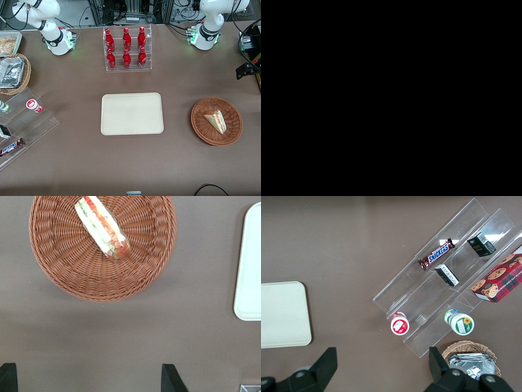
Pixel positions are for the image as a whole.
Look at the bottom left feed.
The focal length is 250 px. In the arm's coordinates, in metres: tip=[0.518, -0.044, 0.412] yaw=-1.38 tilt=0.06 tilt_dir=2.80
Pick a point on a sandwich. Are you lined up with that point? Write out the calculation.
Sandwich: pixel (103, 226)
Spot straight below the gripper: (108, 273)
Gap right in the image ≈ -0.006 m
Gap up in the image ≈ 0.100 m
Image right, in the arm's axes = (cos(yaw), sin(yaw)) = (cos(-1.38), sin(-1.38)) = (0.190, -0.982)
Image up, in the arm's axes = (-sin(yaw), cos(yaw)) = (0.982, 0.190)
Move = gap right * image right + gap up * image up = -0.006 * (0.190, -0.982) + 0.100 * (0.982, 0.190) = (0.097, 0.025) m
New position = tip + move = (0.518, -0.044) + (0.097, 0.025) = (0.615, -0.019) m
Length of the move = sqrt(0.097^2 + 0.025^2) = 0.100 m
Lined up (within 0.02 m)? 0.100 >= 0.02, so no
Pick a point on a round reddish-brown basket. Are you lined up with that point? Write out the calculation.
Round reddish-brown basket: pixel (58, 266)
Spot straight below the gripper: (108, 273)
Gap right in the image ≈ -0.110 m
Gap up in the image ≈ 0.018 m
Image right, in the arm's axes = (cos(yaw), sin(yaw)) = (cos(-1.38), sin(-1.38)) = (0.190, -0.982)
Image up, in the arm's axes = (-sin(yaw), cos(yaw)) = (0.982, 0.190)
Move = gap right * image right + gap up * image up = -0.110 * (0.190, -0.982) + 0.018 * (0.982, 0.190) = (-0.003, 0.111) m
New position = tip + move = (0.518, -0.044) + (-0.003, 0.111) = (0.515, 0.067) m
Length of the move = sqrt((-0.003)^2 + 0.111^2) = 0.111 m
Lined up (within 0.02 m)? 0.111 >= 0.02, so no
